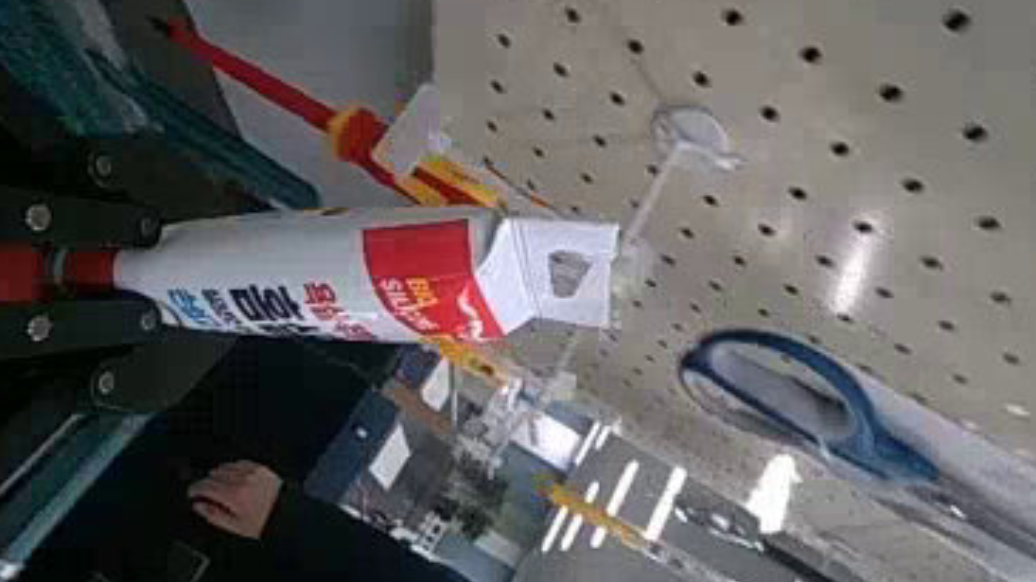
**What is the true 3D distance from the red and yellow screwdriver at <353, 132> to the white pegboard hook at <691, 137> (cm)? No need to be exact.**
14 centimetres

